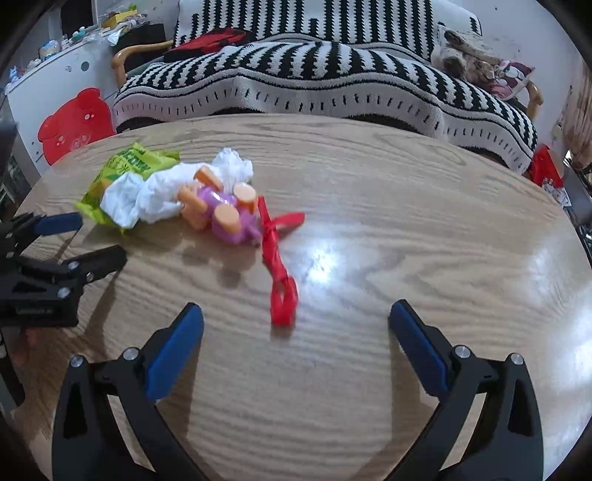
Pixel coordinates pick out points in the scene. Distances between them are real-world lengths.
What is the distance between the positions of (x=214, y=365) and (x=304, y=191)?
13.3 centimetres

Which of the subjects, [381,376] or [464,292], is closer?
[381,376]

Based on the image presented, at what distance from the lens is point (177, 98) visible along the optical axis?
0.549 meters

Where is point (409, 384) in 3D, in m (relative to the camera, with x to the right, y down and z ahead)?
(0.059, 0.074, 0.091)

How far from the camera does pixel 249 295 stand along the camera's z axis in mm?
123

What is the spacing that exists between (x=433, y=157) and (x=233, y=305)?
0.801 feet

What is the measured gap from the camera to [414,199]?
0.167m

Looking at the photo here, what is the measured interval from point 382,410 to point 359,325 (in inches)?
1.96

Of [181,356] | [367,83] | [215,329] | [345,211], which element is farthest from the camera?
[367,83]

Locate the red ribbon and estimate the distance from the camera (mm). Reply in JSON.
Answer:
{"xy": [278, 259], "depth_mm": 130}

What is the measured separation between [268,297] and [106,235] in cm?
15.9

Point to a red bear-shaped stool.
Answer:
(74, 122)

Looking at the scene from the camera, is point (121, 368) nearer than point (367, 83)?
Yes

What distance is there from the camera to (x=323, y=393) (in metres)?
0.092

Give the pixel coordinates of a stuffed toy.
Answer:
[463,52]

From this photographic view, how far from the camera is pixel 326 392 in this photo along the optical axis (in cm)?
9.2

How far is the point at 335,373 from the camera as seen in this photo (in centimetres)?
9.8

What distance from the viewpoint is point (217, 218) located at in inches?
4.26

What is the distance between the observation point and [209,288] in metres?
0.125

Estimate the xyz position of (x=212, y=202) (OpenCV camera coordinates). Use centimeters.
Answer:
(-4.7, -2.3, 11.9)
